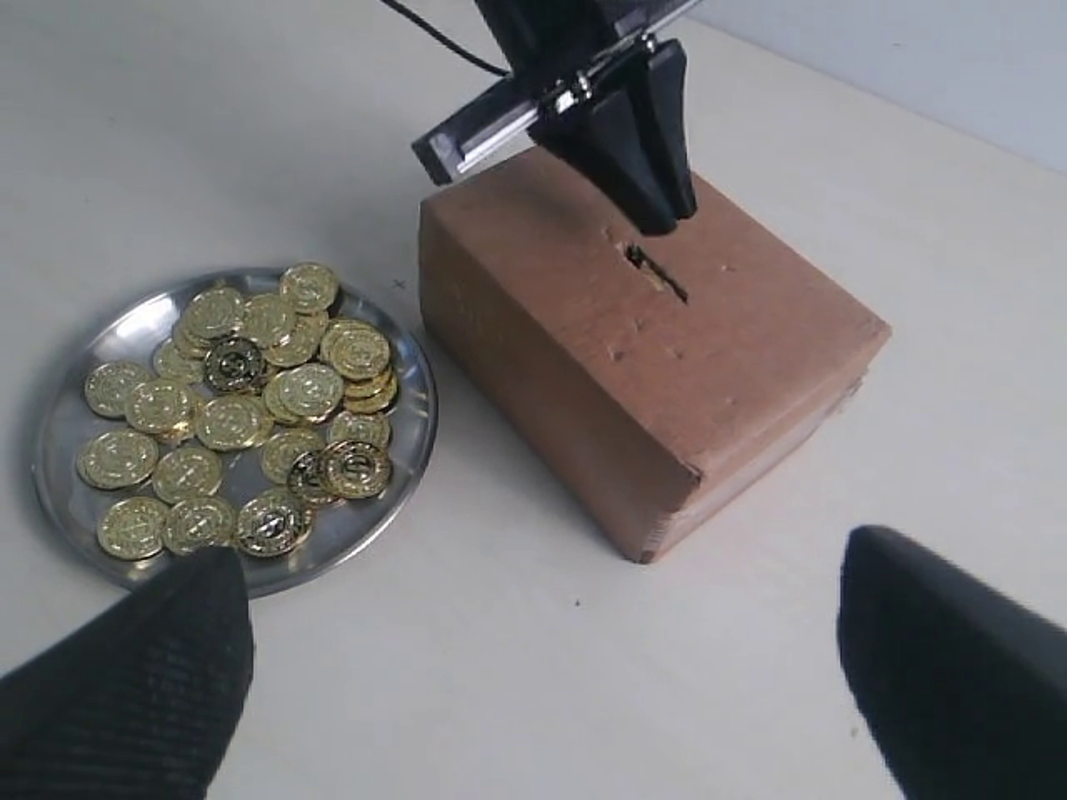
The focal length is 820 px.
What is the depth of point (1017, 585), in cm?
42.8
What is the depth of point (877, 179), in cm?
60.9
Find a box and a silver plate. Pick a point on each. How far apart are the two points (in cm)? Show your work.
Box: pixel (669, 365), depth ≈ 35.8 cm
Silver plate: pixel (350, 525), depth ≈ 41.3 cm
Offset across the image ≈ 17.1 cm
Depth offset = 41.3 - 35.8 = 5.5 cm
Total distance = sqrt(offset across the image^2 + depth offset^2) = sqrt(17.1^2 + 5.5^2) = 18.0 cm
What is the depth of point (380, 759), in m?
0.36
